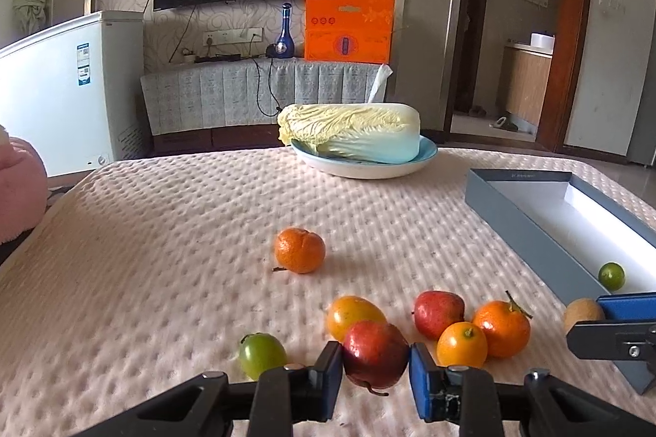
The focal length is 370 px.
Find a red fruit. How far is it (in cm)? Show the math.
Location: (376, 348)
Edge pixels: (358, 385), (389, 323)
Size in pixels = sqrt((389 - 358)**2 + (385 - 323)**2) = 69 px
Real size ~ 2.9 cm
Distance from the camera = focal length * real size / size in pixels = 370 * 2.9 / 69 = 15.6 cm
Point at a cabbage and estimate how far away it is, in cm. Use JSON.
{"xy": [353, 132], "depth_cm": 46.0}
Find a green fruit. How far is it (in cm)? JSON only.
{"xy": [260, 352], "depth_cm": 19.5}
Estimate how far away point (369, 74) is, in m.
1.60
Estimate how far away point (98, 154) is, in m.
1.32
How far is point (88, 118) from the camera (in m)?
1.21
